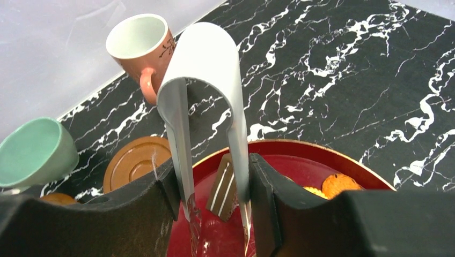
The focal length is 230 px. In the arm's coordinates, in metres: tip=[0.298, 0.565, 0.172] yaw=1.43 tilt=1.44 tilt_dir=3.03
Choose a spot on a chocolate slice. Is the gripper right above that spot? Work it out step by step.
Chocolate slice: at (222, 189)
Where the gripper would land: (242, 210)
Offset right in the picture ~ -0.018 m
Offset up in the picture ~ 0.018 m
Picture right, in the arm's axes = (cos(yaw), sin(yaw)) = (cos(1.43), sin(1.43)) = (0.140, 0.990)
Picture up, in the arm's axes = (-sin(yaw), cos(yaw)) = (-0.990, 0.140)
Move = offset right * picture right + offset up * picture up = -0.018 * (0.140, 0.990) + 0.018 * (-0.990, 0.140) = (-0.020, -0.015) m
New position = tip + move = (0.298, 0.565) + (-0.020, -0.015) = (0.278, 0.550) m
Length of the move = sqrt((-0.020)**2 + (-0.015)**2) = 0.025 m
Lined up (within 0.02 m)? 0.025 >= 0.02, so no
